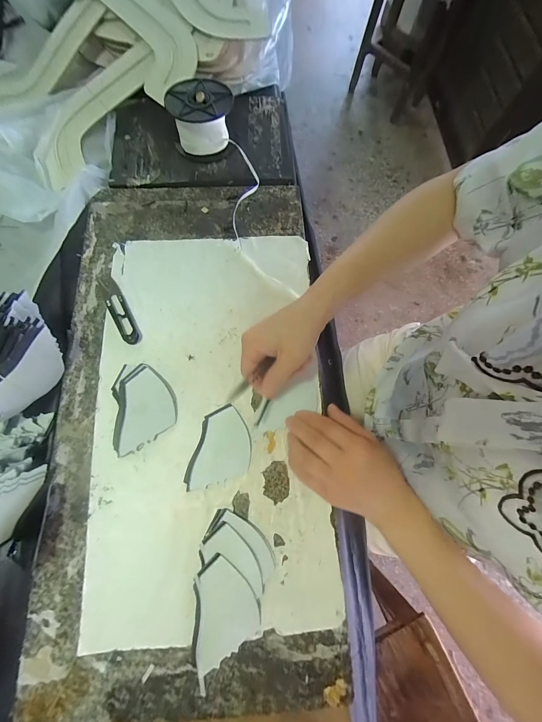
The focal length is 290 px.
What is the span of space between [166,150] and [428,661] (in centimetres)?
94.0

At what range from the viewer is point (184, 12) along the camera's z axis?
0.470 meters

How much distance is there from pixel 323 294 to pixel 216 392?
0.164m

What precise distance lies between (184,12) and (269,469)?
0.714m

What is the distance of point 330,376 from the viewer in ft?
1.600

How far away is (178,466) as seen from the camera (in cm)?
31.7

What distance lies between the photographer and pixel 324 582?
11.45 inches

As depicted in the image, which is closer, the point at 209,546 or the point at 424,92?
the point at 209,546

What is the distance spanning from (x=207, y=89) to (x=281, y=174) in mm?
150

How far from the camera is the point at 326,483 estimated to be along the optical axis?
11.06 inches

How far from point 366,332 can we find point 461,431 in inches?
39.84

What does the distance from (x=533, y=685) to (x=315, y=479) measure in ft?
0.706

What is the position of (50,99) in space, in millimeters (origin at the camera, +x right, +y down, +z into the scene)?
(-344, -409, 454)

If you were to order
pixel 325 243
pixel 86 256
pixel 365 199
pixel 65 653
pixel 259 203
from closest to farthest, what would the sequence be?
pixel 65 653
pixel 86 256
pixel 259 203
pixel 325 243
pixel 365 199

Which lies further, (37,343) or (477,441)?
(37,343)

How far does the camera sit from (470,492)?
22.7 centimetres

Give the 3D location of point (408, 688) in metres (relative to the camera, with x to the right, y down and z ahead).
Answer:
(0.221, 0.529, 0.469)

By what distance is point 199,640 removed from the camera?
27.3cm

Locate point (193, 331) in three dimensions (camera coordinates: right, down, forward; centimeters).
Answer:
(-9.8, -3.8, 36.5)

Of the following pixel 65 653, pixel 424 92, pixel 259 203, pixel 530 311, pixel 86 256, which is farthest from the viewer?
pixel 424 92

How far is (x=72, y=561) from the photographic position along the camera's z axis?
0.948 feet

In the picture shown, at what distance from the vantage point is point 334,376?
19.24 inches
